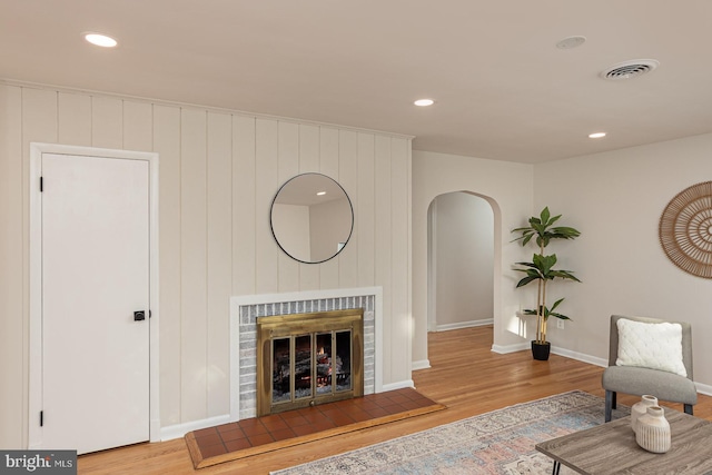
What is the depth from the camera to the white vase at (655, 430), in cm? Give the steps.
Edge pixels: (652, 406), (652, 453)
Physical size across the view ≈ 23.2 cm
Apparent size = 453 - 406 = 47 px
Focal length ≈ 430 px
Distance from the camera = focal length × physical size / apparent size = 430 × 23.2 / 47 = 212.3 cm
